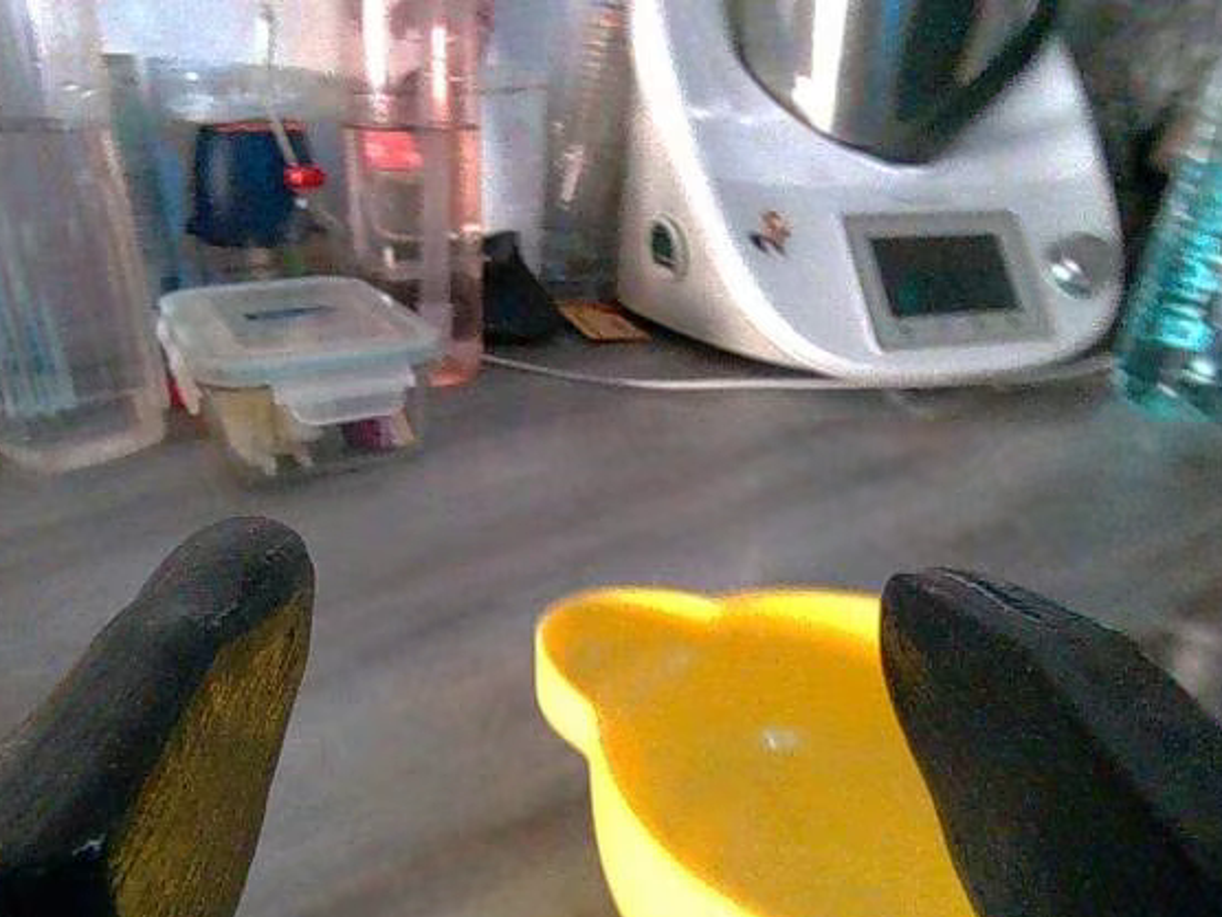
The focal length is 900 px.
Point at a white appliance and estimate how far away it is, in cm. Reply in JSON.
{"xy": [790, 247], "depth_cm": 50.1}
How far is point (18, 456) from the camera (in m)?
0.407
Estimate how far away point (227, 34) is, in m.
0.562
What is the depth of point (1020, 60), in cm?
53.6
